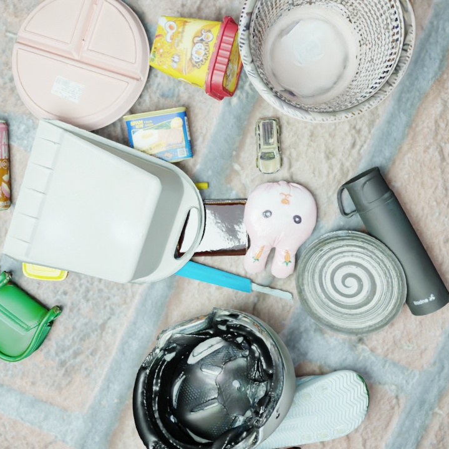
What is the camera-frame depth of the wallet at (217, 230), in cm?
95.3
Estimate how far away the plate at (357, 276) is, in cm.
93.4
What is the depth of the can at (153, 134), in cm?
91.9
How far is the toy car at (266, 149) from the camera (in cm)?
92.4
